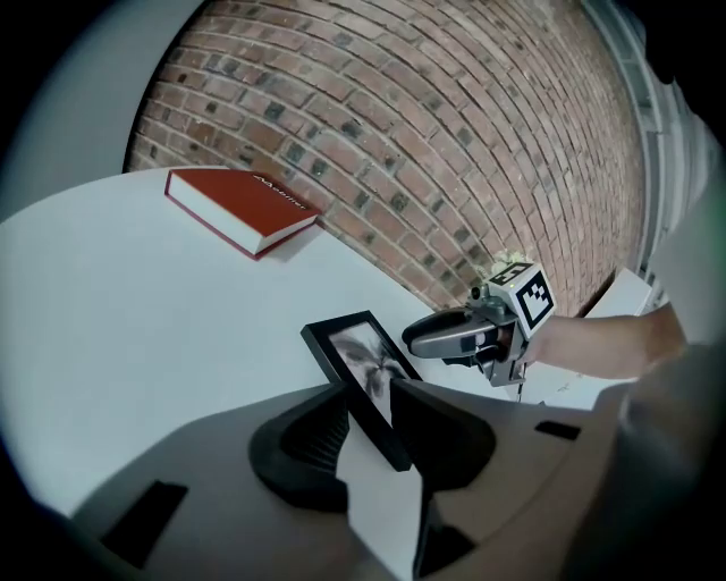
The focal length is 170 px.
The spot at (x=273, y=187) sits 28.0 centimeters from the camera.
As the crow flies, the spot at (x=329, y=389) to the spot at (x=273, y=187) is 35.7 centimeters.
The range from the camera to the spot at (x=452, y=264) is 48.3 centimeters.
The image puts the spot at (x=364, y=175) at a depth of 34.6 centimeters.
In this image, the depth of the spot at (x=445, y=380) is roughly 28.5 centimeters.
